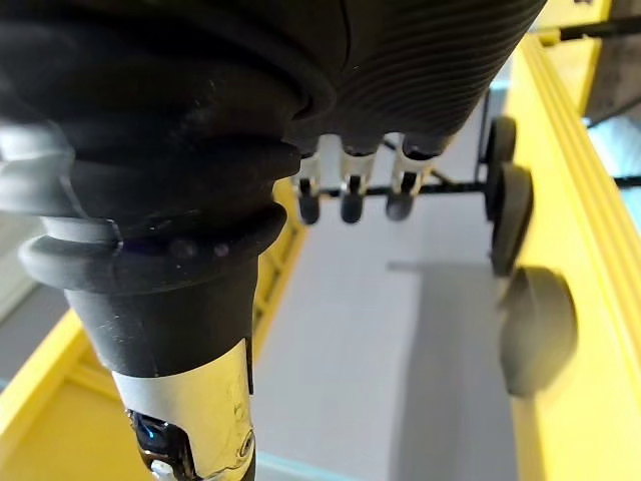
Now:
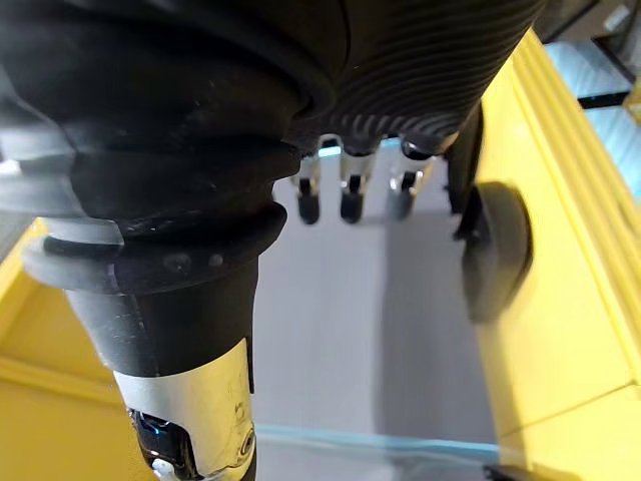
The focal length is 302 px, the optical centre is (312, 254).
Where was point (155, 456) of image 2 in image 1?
on the gripper
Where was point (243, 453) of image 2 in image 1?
on the gripper
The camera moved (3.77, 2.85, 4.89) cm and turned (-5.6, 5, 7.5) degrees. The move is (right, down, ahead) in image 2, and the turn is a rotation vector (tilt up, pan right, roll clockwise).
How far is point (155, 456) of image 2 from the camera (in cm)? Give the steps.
Match in image 1: it moves with the camera, so can't triangulate
Estimated depth ~ 9.5 cm
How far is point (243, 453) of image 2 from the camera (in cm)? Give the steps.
Match in image 1: it moves with the camera, so can't triangulate
Estimated depth ~ 11.7 cm
